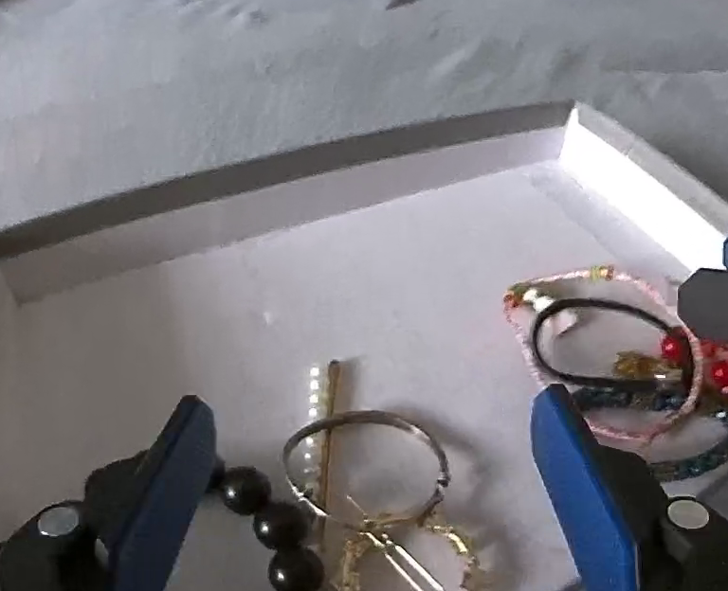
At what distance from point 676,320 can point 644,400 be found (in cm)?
5.2

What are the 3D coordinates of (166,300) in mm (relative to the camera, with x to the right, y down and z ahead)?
(-77, 3, 220)

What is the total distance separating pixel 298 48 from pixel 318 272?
263mm

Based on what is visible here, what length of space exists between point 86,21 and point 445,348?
523 millimetres

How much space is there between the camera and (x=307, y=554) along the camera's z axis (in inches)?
5.59

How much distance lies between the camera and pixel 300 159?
236mm

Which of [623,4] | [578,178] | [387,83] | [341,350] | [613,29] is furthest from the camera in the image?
[623,4]

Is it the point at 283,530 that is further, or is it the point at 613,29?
the point at 613,29

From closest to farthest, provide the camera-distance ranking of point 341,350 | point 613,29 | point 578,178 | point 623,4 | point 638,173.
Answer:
1. point 341,350
2. point 638,173
3. point 578,178
4. point 613,29
5. point 623,4

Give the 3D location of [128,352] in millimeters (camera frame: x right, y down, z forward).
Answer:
(-86, 22, 201)

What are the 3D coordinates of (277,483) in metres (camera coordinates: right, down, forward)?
(-0.026, 0.056, 0.167)

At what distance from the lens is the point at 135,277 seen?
0.228 metres

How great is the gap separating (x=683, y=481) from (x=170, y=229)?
0.694 ft

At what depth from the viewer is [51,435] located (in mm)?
173

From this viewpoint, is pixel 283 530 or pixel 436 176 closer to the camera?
pixel 283 530

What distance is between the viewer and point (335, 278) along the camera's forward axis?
23.0 cm

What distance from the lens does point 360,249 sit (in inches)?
9.57

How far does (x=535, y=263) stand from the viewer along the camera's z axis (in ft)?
0.784

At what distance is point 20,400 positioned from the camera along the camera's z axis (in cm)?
18.1

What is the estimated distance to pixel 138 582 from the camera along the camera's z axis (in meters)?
0.074

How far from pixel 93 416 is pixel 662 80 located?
47.3cm

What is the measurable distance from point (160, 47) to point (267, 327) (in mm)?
335
